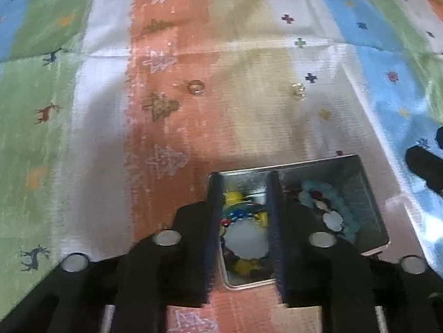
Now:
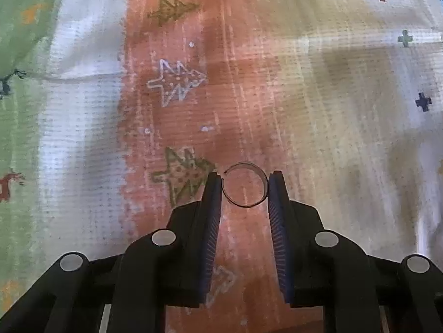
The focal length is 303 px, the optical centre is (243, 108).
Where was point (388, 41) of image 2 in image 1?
[288, 44]
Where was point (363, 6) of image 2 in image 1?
[274, 26]
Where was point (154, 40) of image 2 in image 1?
[148, 40]
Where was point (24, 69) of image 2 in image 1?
[66, 48]
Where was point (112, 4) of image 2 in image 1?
[122, 19]
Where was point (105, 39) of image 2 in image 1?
[118, 37]
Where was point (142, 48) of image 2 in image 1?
[141, 43]
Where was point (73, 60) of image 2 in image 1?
[99, 46]
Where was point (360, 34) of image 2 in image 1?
[269, 41]
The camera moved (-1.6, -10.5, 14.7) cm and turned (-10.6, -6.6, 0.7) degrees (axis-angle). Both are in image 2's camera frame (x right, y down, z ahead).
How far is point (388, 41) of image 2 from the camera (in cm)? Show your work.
Same point in image 1: (288, 44)
Lens distortion: too large to triangulate
Depth ≈ 23.1 cm
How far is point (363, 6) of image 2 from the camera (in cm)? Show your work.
Same point in image 1: (274, 26)
Lens distortion: too large to triangulate
Depth ≈ 24.4 cm
